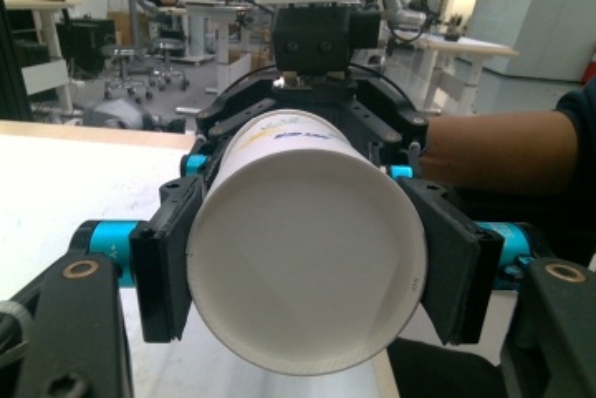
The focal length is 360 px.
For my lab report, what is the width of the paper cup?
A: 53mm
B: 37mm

A: 53mm

